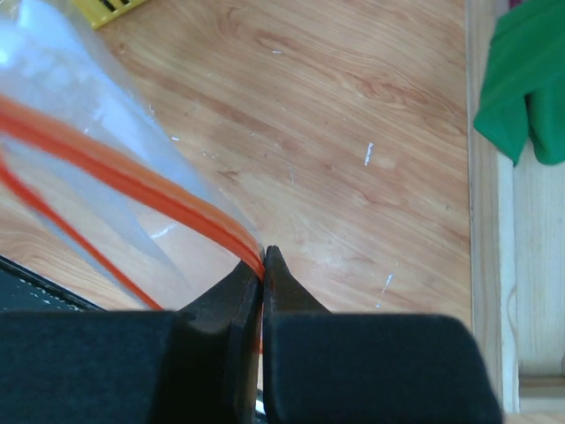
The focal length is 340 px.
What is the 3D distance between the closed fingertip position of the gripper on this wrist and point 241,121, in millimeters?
271

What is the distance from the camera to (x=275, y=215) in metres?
0.39

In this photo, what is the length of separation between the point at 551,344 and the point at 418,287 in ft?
0.52

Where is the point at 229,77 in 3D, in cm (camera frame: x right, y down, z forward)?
(-5.8, -15.1, 39.0)

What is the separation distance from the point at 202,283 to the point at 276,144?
0.585 feet

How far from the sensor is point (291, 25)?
0.39m

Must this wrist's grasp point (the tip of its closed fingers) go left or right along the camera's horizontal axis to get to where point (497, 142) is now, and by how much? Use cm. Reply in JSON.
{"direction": "right", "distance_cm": 20.8}

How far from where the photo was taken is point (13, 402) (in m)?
0.03

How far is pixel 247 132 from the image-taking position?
0.39 meters

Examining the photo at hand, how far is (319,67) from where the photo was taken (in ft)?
1.27

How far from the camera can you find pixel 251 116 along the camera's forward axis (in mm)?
389

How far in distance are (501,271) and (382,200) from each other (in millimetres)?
135

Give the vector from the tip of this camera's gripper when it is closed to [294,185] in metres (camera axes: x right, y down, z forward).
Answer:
(0.023, -0.046, 0.238)

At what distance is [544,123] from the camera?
1.111 ft

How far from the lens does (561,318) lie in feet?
1.24

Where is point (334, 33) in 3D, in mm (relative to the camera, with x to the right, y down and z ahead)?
(62, -201, 388)

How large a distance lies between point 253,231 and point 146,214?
0.408ft

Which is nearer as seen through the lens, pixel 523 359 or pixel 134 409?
pixel 134 409

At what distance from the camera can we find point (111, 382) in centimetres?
2.9

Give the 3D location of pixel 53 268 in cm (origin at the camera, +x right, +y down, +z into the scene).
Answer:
(-26.0, 6.7, 39.0)

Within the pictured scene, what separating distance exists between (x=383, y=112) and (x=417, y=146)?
54 millimetres

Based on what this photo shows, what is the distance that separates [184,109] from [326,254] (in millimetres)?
230

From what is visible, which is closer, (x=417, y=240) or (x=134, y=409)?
(x=134, y=409)

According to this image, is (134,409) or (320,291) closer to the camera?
(134,409)

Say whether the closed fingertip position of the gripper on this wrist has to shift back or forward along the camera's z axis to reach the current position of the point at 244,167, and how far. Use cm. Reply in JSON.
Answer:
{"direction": "forward", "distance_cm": 23.9}
